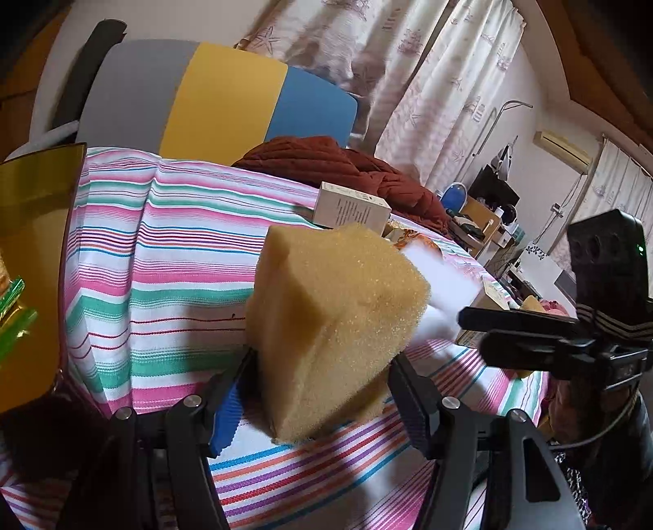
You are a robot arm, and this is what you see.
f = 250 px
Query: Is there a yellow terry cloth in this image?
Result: no
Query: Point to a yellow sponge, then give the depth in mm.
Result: column 331, row 326, 70 mm
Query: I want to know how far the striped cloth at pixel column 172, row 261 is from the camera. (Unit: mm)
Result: 150 mm
